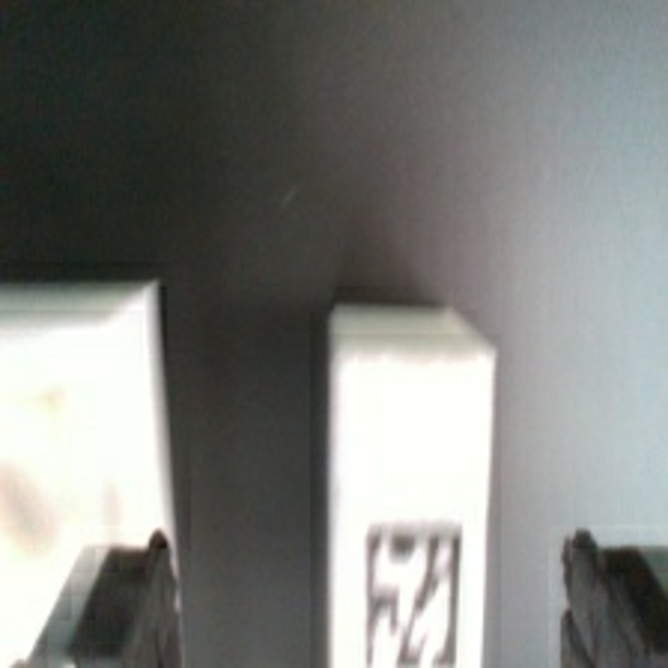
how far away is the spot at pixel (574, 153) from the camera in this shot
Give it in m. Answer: 0.119 m
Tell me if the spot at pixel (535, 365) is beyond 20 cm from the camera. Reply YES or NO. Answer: NO
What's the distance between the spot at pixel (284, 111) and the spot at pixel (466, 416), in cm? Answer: 5.9 cm
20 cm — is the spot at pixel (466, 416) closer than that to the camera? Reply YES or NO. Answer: YES
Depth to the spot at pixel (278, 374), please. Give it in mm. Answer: 120 mm
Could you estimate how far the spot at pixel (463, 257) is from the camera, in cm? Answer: 12.0 cm
